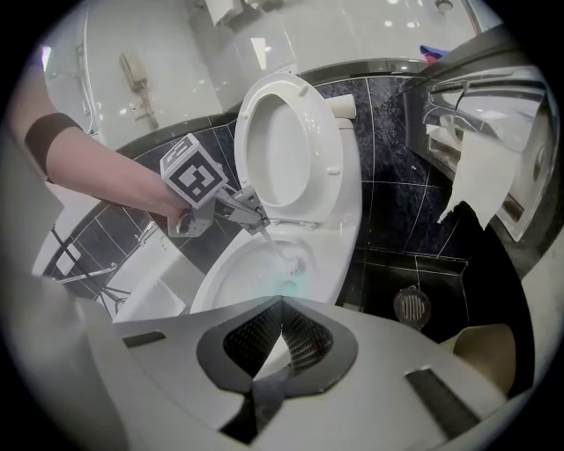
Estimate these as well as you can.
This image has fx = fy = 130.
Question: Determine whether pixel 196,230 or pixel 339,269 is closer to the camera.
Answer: pixel 196,230

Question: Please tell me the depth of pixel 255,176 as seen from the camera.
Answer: 41.1 cm

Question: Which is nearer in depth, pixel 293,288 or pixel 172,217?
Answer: pixel 172,217

